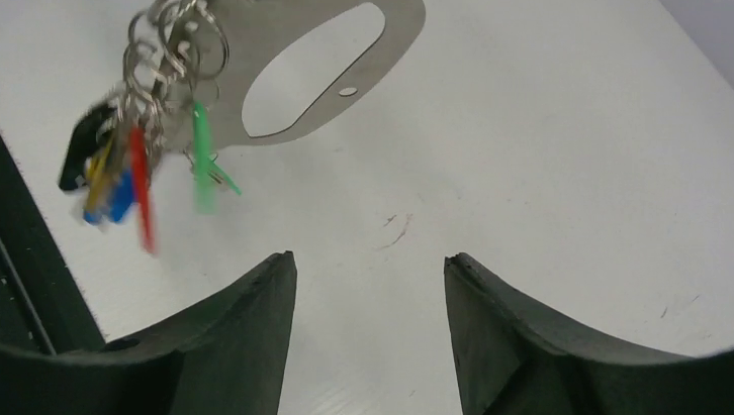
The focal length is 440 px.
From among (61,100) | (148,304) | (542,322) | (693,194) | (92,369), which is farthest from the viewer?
(693,194)

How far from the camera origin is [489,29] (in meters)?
0.47

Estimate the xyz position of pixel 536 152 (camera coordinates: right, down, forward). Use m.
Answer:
(0.171, -0.055, 0.437)

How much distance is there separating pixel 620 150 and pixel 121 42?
0.50 metres

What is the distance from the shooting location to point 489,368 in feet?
0.30

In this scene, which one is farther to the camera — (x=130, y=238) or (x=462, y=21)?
(x=462, y=21)

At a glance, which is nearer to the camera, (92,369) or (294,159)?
(92,369)

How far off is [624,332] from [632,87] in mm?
279

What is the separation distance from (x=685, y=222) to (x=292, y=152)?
1.340 ft

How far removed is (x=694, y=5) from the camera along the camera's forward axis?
0.52 meters

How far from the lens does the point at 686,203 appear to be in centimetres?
45.5

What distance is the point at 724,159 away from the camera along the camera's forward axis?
485 millimetres

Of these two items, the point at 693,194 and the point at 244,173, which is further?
the point at 693,194

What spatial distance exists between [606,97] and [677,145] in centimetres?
9.7

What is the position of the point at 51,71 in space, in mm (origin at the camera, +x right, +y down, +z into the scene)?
(-266, -115, 369)

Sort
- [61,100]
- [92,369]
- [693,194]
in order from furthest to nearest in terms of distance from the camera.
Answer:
[693,194], [61,100], [92,369]

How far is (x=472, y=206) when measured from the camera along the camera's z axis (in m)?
0.40

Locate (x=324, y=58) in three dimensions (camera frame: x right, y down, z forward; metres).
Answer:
(-0.041, -0.145, 0.423)

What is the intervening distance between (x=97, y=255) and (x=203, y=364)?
317 mm

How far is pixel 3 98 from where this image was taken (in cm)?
35.4

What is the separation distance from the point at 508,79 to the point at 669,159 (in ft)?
0.66

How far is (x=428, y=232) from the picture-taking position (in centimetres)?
38.8

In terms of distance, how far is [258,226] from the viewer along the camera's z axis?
0.36m
